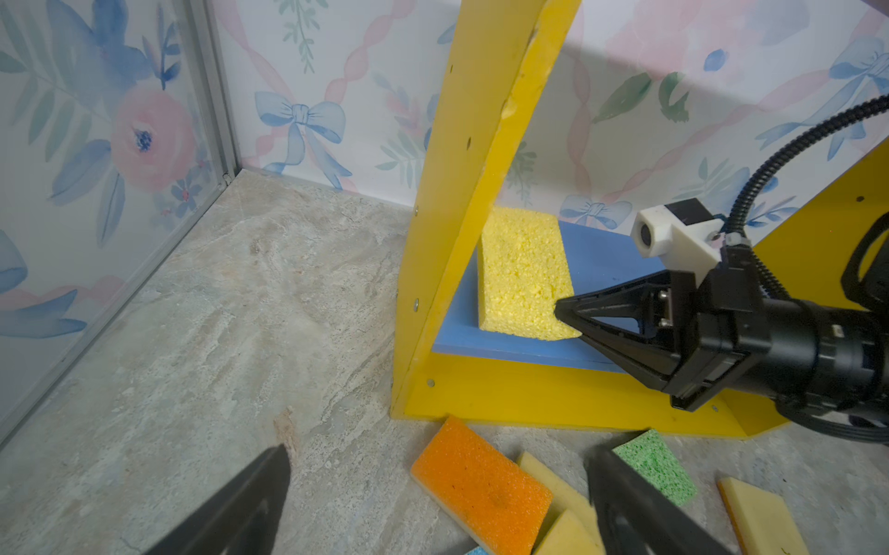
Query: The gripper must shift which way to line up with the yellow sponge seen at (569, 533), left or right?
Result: right
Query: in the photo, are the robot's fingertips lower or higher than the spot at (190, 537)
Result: higher
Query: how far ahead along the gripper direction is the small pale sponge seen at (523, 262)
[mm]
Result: roughly 179 mm
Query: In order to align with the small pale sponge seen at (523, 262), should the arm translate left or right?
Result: right
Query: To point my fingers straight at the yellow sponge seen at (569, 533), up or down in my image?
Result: down
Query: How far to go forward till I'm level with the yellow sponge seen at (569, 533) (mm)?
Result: roughly 91 mm
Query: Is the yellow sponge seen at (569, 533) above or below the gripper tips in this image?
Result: below
